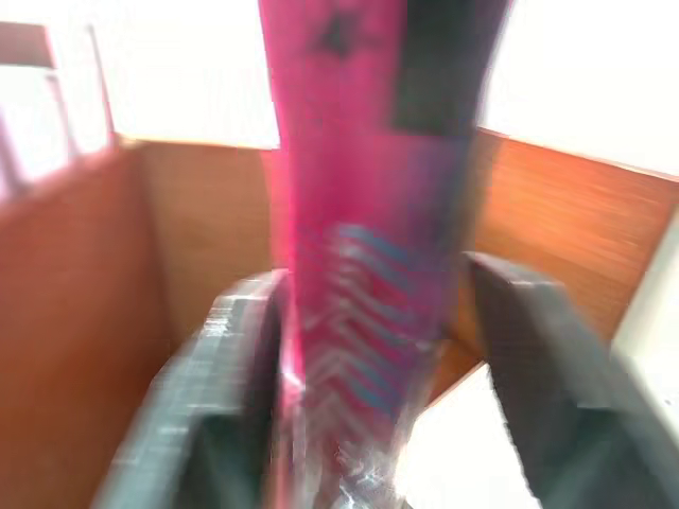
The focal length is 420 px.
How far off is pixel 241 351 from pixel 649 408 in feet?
0.205

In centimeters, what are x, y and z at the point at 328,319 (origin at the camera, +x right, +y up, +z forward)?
(-0.2, -1.2, 7.9)

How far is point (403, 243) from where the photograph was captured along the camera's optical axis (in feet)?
0.228

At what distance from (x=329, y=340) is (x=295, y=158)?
0.036 metres

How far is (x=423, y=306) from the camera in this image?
0.252 ft

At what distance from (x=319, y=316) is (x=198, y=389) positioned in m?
0.026

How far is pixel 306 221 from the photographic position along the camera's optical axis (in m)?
0.069

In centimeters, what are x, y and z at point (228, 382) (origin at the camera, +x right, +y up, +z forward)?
(-1.7, -1.9, 6.2)

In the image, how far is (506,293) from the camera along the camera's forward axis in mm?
77

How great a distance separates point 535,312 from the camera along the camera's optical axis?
6.9 centimetres

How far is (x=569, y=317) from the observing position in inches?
2.82

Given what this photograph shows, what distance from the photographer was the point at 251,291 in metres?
0.083

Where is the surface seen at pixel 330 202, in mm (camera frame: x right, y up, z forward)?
(-1, 9, 67)

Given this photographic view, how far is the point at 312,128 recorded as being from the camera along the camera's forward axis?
0.063 metres

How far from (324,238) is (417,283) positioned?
1.8 centimetres

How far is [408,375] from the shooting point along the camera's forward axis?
0.086m
